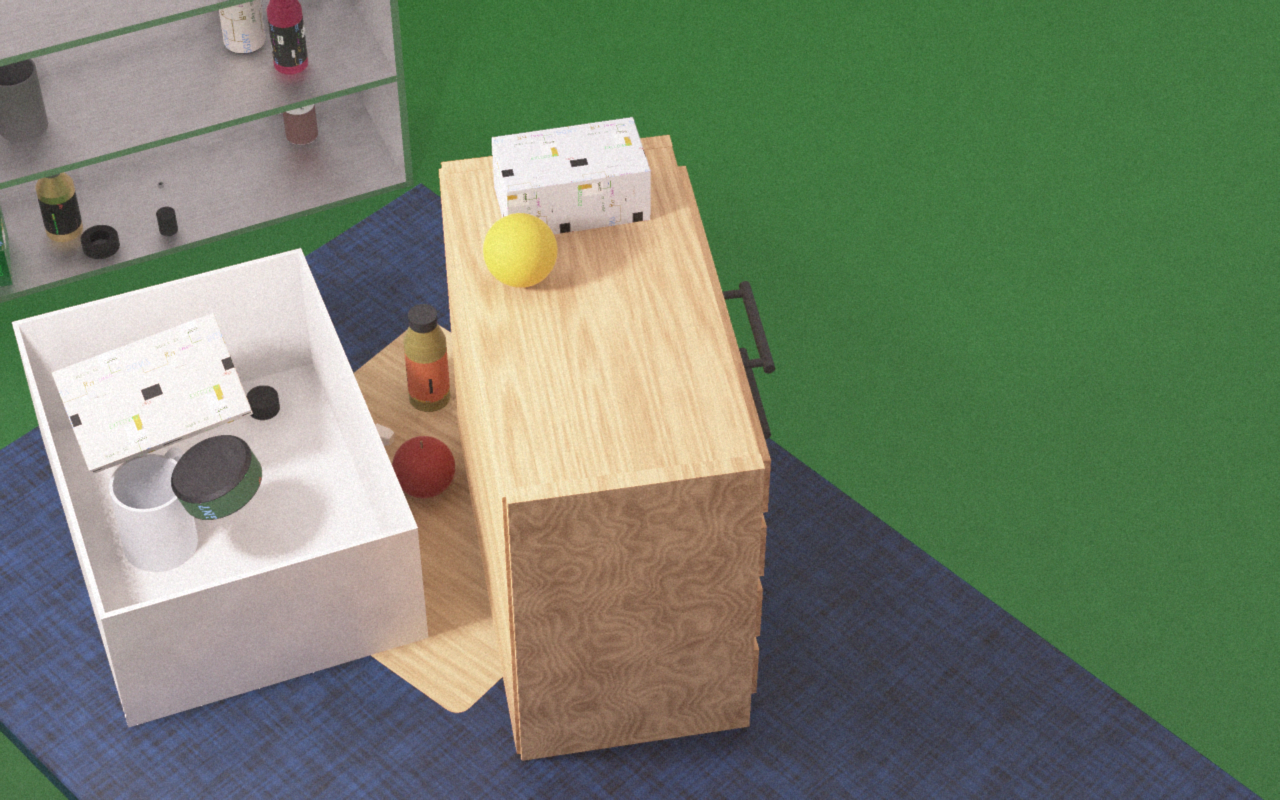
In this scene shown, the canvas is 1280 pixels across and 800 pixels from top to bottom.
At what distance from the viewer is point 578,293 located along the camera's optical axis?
2261 millimetres

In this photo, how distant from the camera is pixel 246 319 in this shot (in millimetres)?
2633

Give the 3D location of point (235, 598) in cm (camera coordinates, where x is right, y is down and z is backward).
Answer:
(-37.4, 18.3, -232.0)

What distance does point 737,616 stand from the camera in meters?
2.267

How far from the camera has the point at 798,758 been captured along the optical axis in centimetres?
237.5

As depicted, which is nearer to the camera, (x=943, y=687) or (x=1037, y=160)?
(x=943, y=687)

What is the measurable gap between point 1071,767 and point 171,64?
6.951 ft

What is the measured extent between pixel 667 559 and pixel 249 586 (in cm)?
40.6

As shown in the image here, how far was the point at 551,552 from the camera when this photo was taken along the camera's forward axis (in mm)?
2152

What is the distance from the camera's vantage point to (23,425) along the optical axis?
3.734 m

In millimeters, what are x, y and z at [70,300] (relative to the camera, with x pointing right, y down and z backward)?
(-887, -155, -3910)

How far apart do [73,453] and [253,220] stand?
4.690 feet

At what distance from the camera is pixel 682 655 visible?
2296 millimetres

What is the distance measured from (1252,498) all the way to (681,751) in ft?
5.034

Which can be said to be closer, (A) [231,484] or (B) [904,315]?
(A) [231,484]

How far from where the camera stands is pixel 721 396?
7.142ft

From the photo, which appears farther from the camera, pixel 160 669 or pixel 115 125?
pixel 115 125
